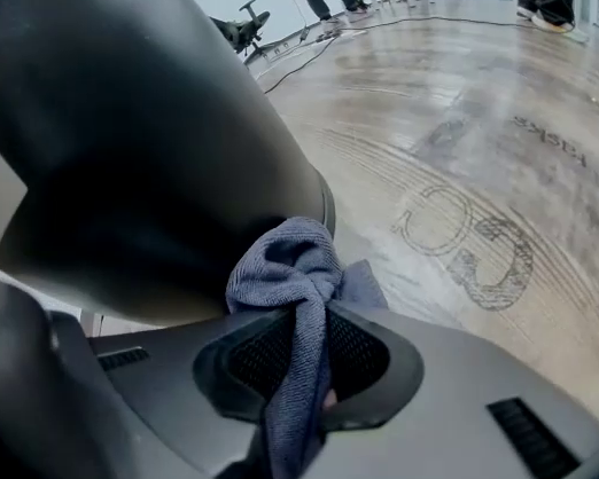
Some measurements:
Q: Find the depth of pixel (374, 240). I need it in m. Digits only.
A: 0.134
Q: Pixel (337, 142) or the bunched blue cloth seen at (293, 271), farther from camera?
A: pixel (337, 142)
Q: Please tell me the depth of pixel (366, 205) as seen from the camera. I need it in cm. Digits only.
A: 14.8
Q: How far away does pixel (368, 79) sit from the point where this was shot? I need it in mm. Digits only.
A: 229
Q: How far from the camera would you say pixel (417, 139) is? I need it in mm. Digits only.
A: 142
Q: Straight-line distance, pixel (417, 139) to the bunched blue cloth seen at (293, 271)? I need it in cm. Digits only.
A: 18.1
